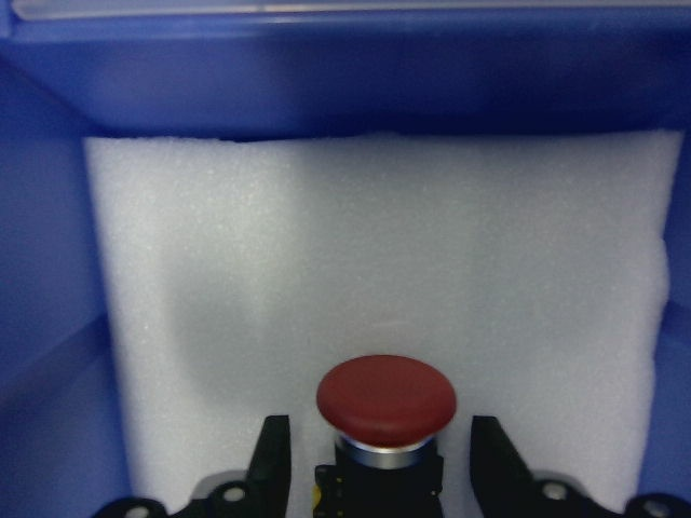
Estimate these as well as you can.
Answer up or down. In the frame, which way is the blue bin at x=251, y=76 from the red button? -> up
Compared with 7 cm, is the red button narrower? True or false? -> true
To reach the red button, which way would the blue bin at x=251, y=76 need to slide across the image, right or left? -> right
